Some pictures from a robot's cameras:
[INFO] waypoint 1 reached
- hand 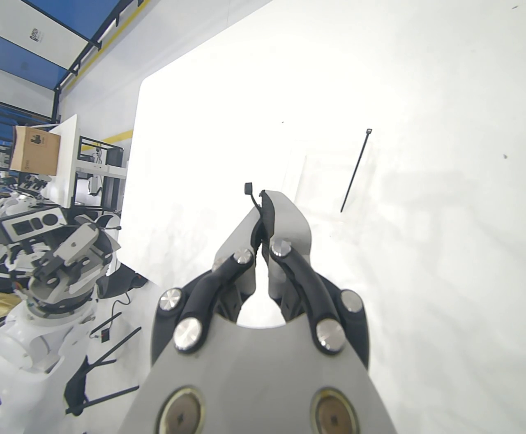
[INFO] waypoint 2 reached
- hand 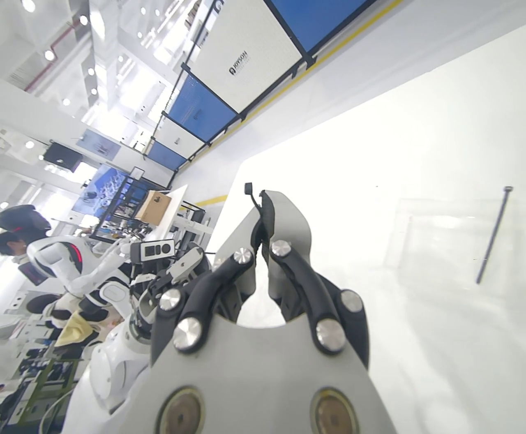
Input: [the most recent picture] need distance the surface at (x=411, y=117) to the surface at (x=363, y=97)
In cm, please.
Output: Somewhere around 134.7 centimetres.
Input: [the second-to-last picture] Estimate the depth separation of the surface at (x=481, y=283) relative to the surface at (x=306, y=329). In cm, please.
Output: 11.2 centimetres, approximately.
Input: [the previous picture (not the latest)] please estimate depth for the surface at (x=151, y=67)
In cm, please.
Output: Depth: 188.0 centimetres.
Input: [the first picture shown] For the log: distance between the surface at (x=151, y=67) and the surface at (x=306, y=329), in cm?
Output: Somewhere around 265.2 centimetres.
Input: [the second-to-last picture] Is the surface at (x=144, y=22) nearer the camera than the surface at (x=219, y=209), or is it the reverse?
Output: The surface at (x=219, y=209), by the look of it.
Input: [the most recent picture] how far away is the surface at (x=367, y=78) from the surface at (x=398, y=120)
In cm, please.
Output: ~149.7 centimetres
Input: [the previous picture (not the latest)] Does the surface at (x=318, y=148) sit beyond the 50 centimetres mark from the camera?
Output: No.
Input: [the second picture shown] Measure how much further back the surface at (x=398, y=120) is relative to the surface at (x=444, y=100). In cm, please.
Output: The surface at (x=398, y=120) is 4.5 centimetres farther back.
